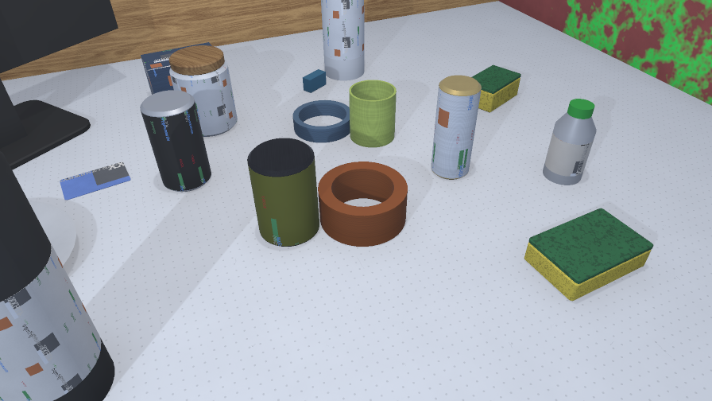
### In this image, which is closer: the can @ <454, 126> or the block @ <314, 80>?
the can

### Find which of pixel <600, 251> and pixel <52, 204> lies farther from the camera.
pixel <52, 204>

### Can you tell if the mug @ <372, 114> is more than 400 millimetres away from the camera? Write 1 for yes and 0 for no.
1

### What's the 3D distance the block @ <314, 80> to the can @ <454, 126>?
about 348 millimetres

### Report the depth value at pixel <444, 154>.
about 681 millimetres

### Compute the depth of pixel <639, 256> in camera coordinates.
about 551 millimetres

